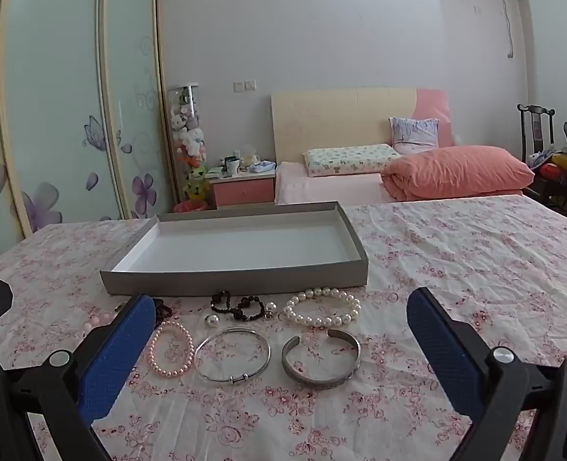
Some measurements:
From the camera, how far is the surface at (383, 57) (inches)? 81.5 inches
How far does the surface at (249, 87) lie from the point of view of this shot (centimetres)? 217.9 centimetres
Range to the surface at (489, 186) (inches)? 44.4 inches
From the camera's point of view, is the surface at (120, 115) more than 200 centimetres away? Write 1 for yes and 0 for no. 0
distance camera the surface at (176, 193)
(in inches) 98.2 inches
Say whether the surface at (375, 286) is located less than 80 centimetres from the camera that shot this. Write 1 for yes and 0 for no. 1
